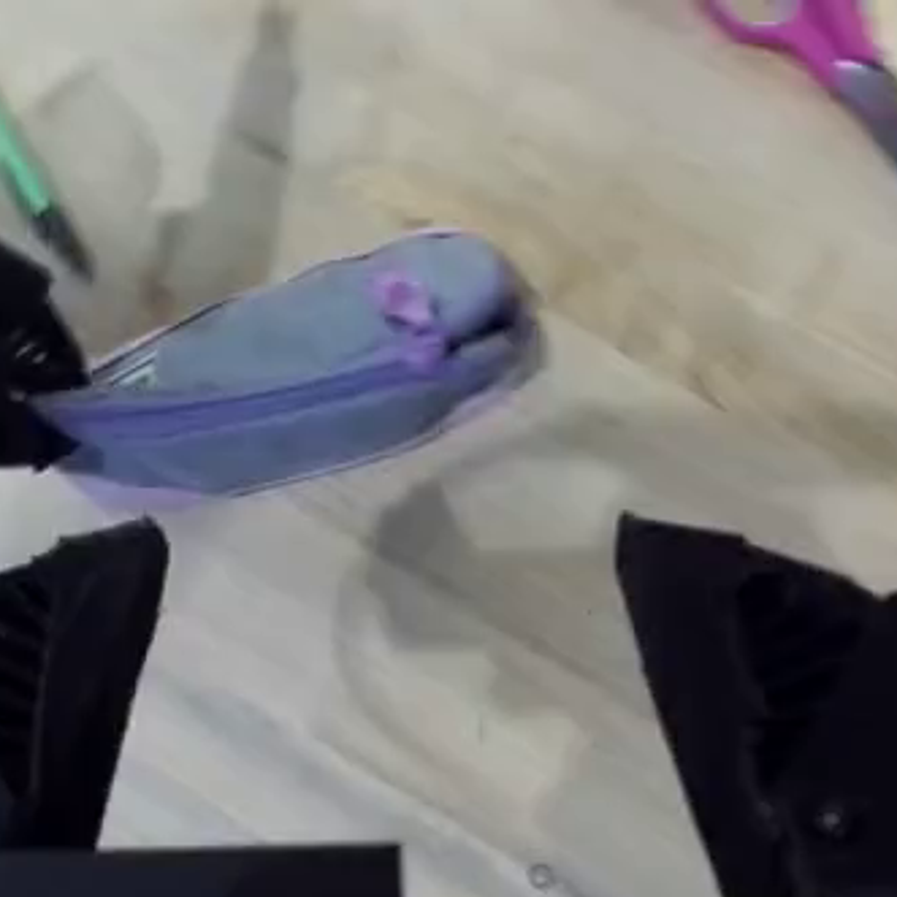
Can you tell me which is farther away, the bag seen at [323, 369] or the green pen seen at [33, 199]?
The green pen.

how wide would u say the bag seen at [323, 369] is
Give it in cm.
8.0 cm.

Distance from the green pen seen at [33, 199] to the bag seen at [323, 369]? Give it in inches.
7.7 in.

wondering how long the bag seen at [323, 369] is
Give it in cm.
20.0 cm.

